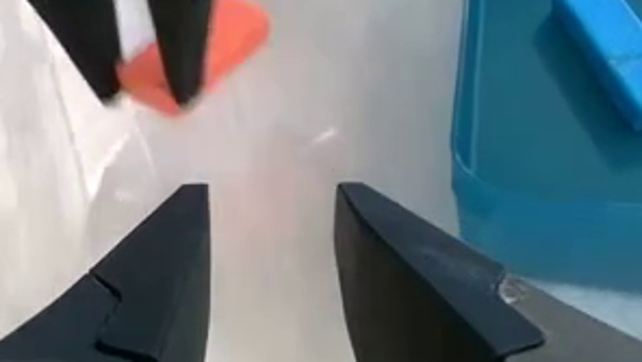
Camera-to-point <152, 7> range? Roughly is fine.
22 cm

What is the range offset of point <541, 92> behind point <430, 252>? Roughly is fine.
23 cm

What distance separates point <538, 324> from the camera? Roughly is fine.
7 cm

Is the distance from the camera to point <187, 102> smaller than the distance from the camera to point <237, 224>?
yes

